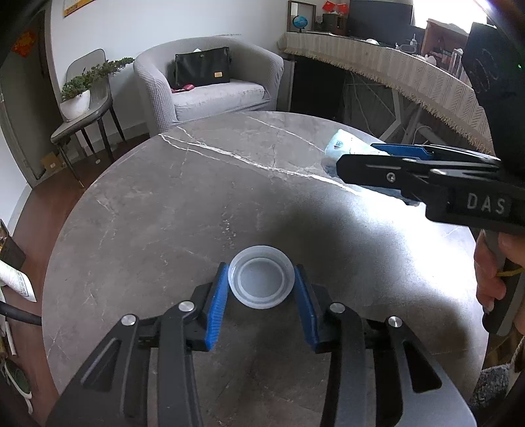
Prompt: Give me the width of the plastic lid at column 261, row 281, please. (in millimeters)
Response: roughly 40 millimeters

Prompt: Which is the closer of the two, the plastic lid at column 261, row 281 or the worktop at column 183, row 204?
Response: the plastic lid

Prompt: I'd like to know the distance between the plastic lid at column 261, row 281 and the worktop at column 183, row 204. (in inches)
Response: roughly 3.7 inches

